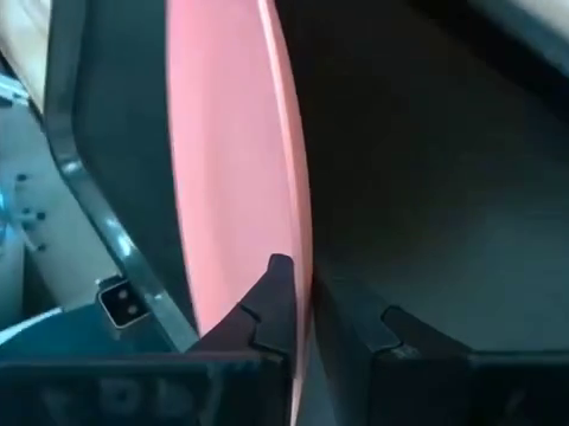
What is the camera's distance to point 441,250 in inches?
7.94

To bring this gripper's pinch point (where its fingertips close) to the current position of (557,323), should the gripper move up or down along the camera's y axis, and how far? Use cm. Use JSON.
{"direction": "down", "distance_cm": 3.3}

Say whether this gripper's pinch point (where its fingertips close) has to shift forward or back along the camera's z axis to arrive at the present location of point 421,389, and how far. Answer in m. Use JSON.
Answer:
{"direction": "back", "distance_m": 0.065}

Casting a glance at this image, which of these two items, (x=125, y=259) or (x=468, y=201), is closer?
(x=468, y=201)

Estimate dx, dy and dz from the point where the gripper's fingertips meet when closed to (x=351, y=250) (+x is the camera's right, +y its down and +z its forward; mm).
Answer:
(32, 4, 126)

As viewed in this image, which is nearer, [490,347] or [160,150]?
[490,347]

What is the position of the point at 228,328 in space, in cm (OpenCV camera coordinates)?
(-1.0, 2.0, 6.6)

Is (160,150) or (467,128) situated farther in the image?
(160,150)

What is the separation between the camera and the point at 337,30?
203 mm

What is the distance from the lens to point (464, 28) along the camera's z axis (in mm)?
167

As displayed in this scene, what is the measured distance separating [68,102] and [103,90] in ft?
0.230

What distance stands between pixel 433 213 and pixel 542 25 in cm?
9.2

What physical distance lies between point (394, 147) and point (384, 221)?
0.042 metres

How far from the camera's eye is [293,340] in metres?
0.073

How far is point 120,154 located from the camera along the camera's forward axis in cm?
36.7

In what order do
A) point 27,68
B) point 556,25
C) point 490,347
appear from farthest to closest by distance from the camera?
point 27,68, point 490,347, point 556,25

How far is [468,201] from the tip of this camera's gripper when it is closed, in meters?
0.115

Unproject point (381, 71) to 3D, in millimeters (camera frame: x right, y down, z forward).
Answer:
(49, -72, 195)

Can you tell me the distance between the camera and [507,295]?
7.39 inches

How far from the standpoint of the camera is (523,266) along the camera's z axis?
180 millimetres

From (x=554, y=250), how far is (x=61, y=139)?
1.458 ft

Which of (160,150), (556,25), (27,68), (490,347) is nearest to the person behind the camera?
(556,25)

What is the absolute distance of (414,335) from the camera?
0.063m

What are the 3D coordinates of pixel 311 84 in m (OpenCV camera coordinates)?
(0.015, -0.074, 0.221)

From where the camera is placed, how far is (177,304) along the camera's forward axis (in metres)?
0.369
